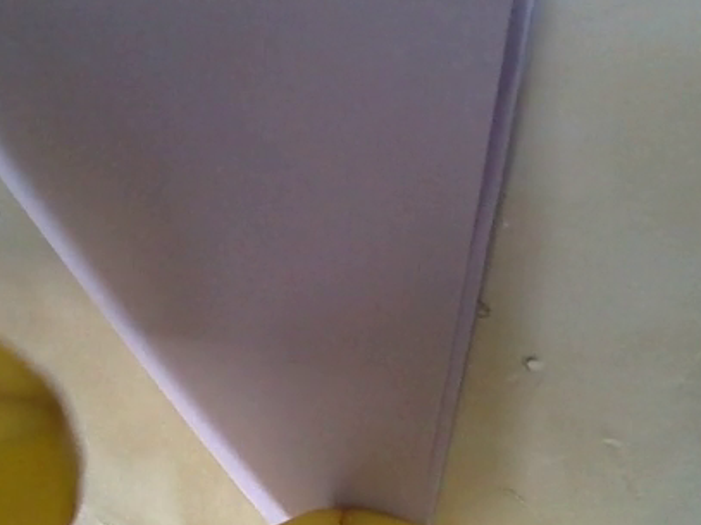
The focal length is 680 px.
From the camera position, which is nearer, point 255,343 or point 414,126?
point 414,126

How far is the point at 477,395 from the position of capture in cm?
7.4

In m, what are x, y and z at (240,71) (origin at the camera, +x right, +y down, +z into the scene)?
(-0.012, -0.021, 0.074)

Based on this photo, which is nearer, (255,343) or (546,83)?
(546,83)

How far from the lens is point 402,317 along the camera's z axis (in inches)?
2.94

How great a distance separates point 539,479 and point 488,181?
0.03m

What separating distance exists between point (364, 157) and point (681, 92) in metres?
0.03

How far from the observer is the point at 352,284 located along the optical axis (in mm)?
76

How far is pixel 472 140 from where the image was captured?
6.5 centimetres

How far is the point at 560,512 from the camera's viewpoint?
2.92 inches

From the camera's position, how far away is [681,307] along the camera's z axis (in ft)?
0.20

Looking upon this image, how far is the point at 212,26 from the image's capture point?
7.4cm

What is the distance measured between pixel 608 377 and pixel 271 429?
4.5 centimetres

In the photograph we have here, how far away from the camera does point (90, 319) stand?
0.340 feet

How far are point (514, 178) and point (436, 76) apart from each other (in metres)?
0.01

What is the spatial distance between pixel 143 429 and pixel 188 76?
0.190 feet

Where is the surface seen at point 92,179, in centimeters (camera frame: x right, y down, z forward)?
(-3.5, -1.1, 9.2)

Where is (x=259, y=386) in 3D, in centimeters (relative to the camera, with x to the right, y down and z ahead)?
(-1.2, 1.7, 8.9)

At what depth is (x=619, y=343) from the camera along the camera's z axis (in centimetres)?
6.5
